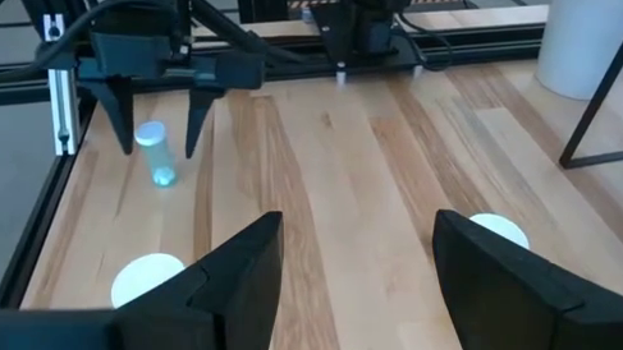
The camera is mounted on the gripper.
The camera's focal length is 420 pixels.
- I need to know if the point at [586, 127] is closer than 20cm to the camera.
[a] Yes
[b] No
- b
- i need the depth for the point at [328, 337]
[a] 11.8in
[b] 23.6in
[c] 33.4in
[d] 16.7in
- a
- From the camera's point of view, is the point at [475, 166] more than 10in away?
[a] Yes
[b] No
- a
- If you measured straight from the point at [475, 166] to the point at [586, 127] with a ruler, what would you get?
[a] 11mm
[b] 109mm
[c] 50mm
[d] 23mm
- b
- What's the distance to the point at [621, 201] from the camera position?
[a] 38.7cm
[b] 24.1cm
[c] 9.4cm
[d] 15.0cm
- a
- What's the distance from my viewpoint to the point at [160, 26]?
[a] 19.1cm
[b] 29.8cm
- b
